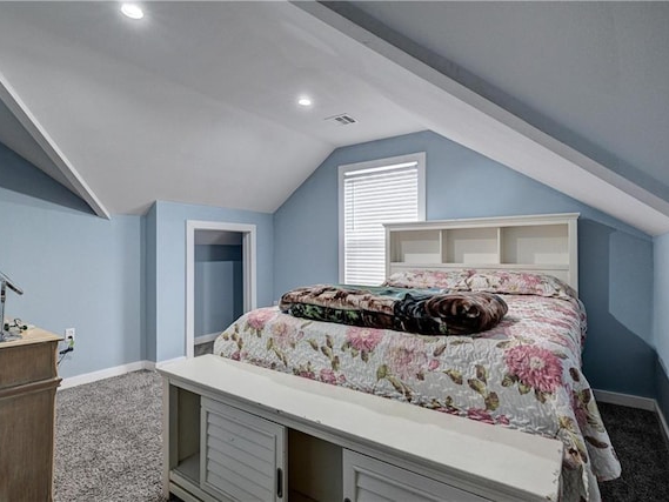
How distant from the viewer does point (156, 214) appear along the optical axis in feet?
11.7

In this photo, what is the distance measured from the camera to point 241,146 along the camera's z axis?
3504 mm

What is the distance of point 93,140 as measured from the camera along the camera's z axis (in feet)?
9.04

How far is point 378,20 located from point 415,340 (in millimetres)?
1110

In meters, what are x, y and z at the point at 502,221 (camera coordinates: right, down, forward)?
(1.41, -0.25, 3.04)

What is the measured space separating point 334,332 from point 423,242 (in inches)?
88.4

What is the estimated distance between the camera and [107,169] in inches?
119

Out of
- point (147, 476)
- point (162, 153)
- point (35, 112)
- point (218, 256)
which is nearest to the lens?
point (147, 476)

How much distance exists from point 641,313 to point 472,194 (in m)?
1.61

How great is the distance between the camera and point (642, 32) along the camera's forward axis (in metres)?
0.71

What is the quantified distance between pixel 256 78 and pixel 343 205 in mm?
1949

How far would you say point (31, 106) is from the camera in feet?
7.74

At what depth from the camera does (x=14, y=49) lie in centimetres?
202

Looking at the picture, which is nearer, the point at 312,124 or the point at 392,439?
the point at 392,439

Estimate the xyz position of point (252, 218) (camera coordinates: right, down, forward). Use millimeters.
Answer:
(-1040, -416, 4557)

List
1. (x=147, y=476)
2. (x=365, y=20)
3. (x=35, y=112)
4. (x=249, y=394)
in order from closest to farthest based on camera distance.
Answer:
1. (x=365, y=20)
2. (x=249, y=394)
3. (x=147, y=476)
4. (x=35, y=112)

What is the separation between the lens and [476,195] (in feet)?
11.3

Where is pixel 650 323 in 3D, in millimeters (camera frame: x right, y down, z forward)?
(2403, 554, 2746)

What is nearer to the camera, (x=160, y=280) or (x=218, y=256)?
(x=160, y=280)

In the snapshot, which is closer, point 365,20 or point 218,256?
point 365,20

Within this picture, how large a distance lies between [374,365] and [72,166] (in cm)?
286

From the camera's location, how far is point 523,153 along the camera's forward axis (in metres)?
1.86

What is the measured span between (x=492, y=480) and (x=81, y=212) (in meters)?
3.63
